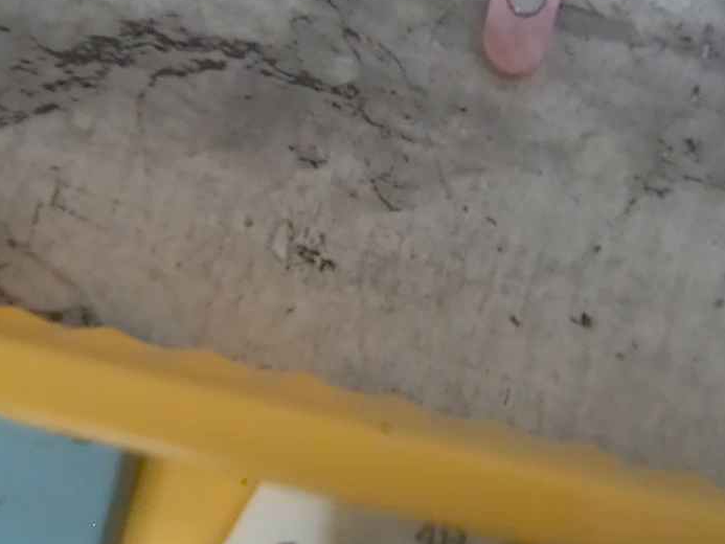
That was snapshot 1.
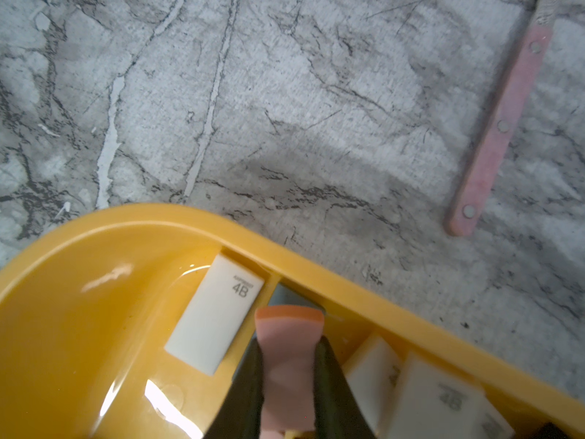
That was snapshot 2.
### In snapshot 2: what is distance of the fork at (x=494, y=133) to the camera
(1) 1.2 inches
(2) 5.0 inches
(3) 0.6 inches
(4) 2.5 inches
(2)

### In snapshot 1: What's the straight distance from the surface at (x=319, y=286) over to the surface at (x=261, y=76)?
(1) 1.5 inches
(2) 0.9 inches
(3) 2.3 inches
(1)

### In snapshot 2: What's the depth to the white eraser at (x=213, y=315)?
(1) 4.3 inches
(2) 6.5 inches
(1)

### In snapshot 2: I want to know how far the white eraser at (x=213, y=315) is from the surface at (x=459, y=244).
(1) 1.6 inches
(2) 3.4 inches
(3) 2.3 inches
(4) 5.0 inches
(4)

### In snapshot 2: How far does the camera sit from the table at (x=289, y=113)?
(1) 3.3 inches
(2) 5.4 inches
(2)

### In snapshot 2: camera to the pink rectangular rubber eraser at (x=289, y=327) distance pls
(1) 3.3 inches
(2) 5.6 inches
(1)

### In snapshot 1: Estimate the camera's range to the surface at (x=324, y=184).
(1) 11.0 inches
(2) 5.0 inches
(2)

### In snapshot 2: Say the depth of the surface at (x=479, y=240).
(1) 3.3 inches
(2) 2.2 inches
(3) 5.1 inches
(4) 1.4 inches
(3)

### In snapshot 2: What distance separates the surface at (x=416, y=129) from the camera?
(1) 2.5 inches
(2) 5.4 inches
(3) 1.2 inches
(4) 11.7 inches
(2)

